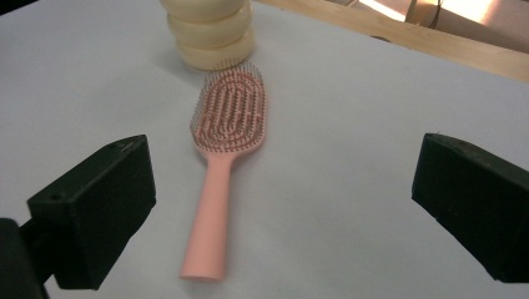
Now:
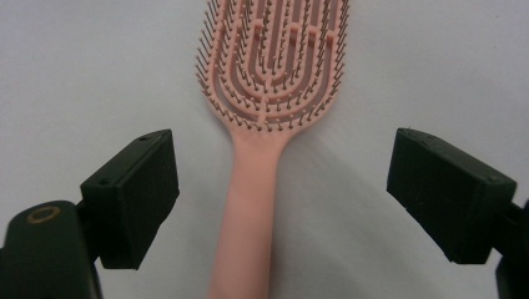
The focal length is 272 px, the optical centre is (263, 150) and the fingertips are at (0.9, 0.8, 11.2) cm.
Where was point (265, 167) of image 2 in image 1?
[224, 167]
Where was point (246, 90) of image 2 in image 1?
[215, 138]
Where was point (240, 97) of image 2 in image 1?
[212, 141]
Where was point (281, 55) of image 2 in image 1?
[233, 124]
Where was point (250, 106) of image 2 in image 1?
[216, 144]
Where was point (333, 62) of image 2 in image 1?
[260, 126]
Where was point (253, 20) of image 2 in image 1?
[220, 111]
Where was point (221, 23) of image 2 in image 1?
[203, 114]
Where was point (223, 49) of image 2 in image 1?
[204, 124]
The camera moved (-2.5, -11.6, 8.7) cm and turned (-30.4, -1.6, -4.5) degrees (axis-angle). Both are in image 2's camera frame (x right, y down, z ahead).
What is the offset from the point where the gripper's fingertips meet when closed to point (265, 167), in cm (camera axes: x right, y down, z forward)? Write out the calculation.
Same point in image 1: (224, 167)
Lens distortion: small
Corrected for the turn = (224, 167) rotated by (30.4, 1.6, 4.5) degrees = (233, 9)
Shift in y = 9 - 167 = -158 px
Pixels from centre = 9 - 150 = -141 px
Depth = (focal length * move down - pixels from centre * move ahead) / shift = (272 * (-11.6) - (-141) * 8.7) / (-158) = (-3155.2 - (-1226.7)) / (-158) = -1928.5 / (-158) = 12.2 cm
Right of the camera = (x - centre x) * depth / focal length = (265 - 263) * 12.2 / 272 = 0.1 cm
Down from the camera = (y - centre y) * depth / focal length = (167 - 150) * 12.2 / 272 = 0.8 cm
Offset = (right, down, depth) - fingertips = (0.1, 0.8, 12.2) - (0.9, 0.8, 11.2) = (-0.8, 0.0, 1.0) cm
Is that point where the fingertips would close? maybe
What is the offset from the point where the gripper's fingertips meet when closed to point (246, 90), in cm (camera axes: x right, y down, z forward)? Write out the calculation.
Same point in image 1: (215, 138)
Lens distortion: small
Corrected for the turn = (215, 138) rotated by (30.4, 1.6, 4.5) degrees = (222, -30)
Shift in y = -30 - 90 = -120 px
Pixels from centre = -30 - 150 = -180 px
Depth = (focal length * move down - pixels from centre * move ahead) / shift = (272 * (-11.6) - (-180) * 8.7) / (-120) = (-3155.2 - (-1566)) / (-120) = -1589.2 / (-120) = 13.2 cm
Right of the camera = (x - centre x) * depth / focal length = (246 - 263) * 13.2 / 272 = -0.8 cm
Down from the camera = (y - centre y) * depth / focal length = (90 - 150) * 13.2 / 272 = -2.9 cm
Offset = (right, down, depth) - fingertips = (-0.8, -2.9, 13.2) - (0.9, 0.8, 11.2) = (-1.7, -3.7, 2.0) cm
Is that point where the fingertips would close? no
